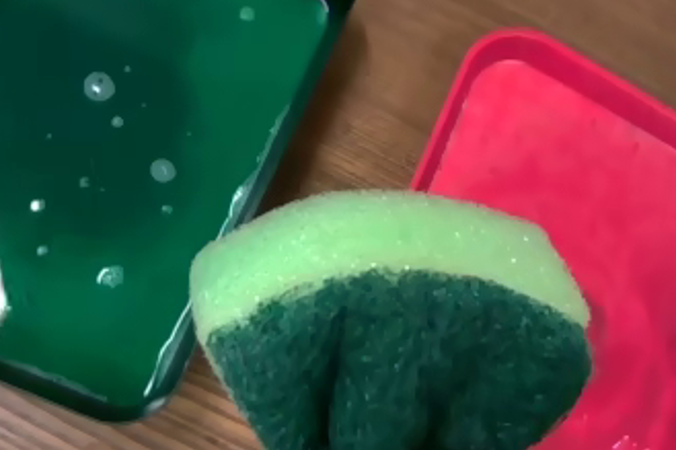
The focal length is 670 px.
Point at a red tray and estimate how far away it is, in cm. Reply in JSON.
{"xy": [559, 146], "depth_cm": 41.0}
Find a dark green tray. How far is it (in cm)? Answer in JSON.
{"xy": [29, 138], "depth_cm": 32.4}
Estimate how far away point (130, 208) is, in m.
0.33
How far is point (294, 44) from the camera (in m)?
0.37
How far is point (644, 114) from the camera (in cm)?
42.5
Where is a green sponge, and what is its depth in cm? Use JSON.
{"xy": [391, 313], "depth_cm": 7.7}
